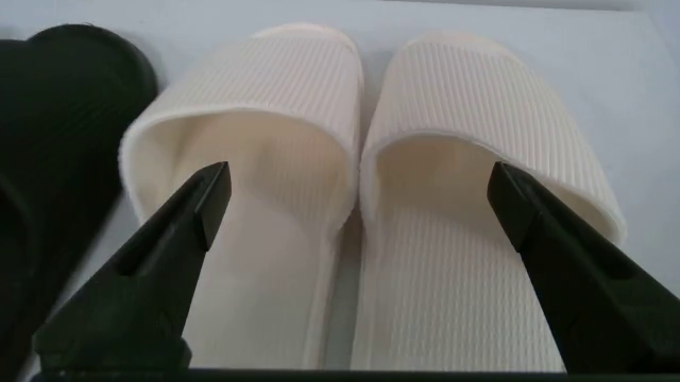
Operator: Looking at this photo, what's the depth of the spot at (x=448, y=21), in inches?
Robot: 10.2
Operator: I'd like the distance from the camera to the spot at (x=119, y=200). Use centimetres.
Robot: 21.6
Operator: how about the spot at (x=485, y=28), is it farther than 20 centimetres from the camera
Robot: Yep
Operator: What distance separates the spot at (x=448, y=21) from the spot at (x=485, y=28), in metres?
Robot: 0.027
